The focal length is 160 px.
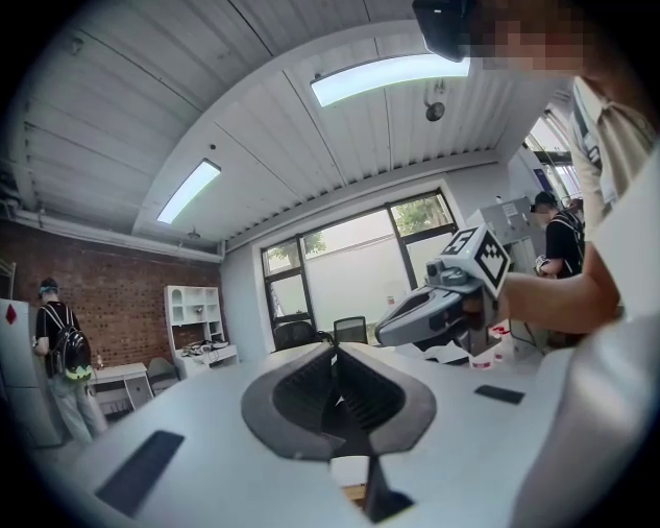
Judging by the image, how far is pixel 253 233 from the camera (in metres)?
2.833

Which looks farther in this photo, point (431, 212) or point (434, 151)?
point (431, 212)

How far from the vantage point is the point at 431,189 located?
2.174 metres

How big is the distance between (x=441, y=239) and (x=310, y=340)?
7.723 ft

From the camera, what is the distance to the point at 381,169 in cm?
205.0

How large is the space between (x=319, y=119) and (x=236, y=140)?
83.9 cm

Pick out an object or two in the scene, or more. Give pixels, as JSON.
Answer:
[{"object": "backpack", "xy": [62, 356]}, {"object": "brick wall", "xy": [99, 298]}]

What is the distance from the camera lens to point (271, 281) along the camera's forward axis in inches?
120.58

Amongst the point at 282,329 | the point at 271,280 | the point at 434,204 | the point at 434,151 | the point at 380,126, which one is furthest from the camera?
the point at 271,280

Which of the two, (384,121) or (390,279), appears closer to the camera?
(384,121)

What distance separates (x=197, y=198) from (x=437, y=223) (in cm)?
357.8

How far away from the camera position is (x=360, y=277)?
252.5 centimetres

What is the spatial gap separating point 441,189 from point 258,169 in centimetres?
271.7

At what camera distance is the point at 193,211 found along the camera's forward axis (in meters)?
1.894

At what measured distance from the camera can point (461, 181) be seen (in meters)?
1.782

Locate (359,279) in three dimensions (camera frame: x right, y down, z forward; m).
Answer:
(0.476, 0.247, 2.524)

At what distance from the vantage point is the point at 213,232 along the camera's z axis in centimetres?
260.2

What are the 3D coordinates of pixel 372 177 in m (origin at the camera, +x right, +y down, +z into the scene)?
(0.650, -1.314, 2.175)
